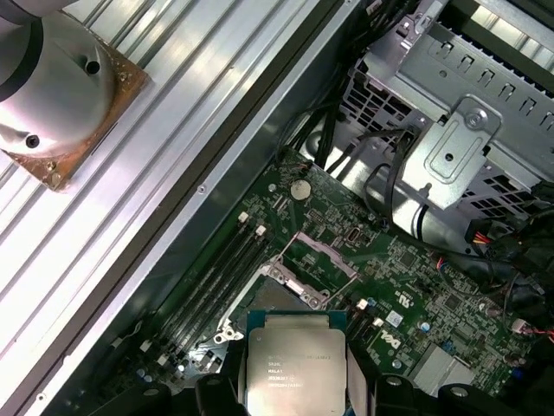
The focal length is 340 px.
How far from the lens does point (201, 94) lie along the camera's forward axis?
36.9 centimetres

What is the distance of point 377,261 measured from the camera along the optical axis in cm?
33.0

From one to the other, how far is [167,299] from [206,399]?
9.84 inches

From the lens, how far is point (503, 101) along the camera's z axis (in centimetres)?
25.8

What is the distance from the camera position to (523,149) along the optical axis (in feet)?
0.836

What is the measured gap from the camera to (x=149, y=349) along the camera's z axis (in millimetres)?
309

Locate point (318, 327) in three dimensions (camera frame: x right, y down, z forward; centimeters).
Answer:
(1.8, 5.0, 14.9)

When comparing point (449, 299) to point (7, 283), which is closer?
point (449, 299)

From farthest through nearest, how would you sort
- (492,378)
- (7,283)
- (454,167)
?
(7,283), (492,378), (454,167)

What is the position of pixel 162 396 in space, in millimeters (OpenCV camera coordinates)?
(-33, 53, 97)

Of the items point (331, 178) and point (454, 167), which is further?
point (331, 178)

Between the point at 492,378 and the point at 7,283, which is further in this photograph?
the point at 7,283

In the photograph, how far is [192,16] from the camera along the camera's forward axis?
37.8 cm

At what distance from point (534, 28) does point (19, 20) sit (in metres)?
0.332

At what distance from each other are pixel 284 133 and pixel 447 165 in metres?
0.134

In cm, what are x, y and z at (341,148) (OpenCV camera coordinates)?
(6.7, -6.7, 35.9)

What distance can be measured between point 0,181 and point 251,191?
27.1cm

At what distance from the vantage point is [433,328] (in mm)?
324

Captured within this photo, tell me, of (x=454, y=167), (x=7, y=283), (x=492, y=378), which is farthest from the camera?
(x=7, y=283)

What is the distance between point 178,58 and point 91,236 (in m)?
0.213

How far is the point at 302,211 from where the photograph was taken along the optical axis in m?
0.335

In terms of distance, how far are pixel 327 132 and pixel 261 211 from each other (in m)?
0.106

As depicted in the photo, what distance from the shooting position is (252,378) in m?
0.143
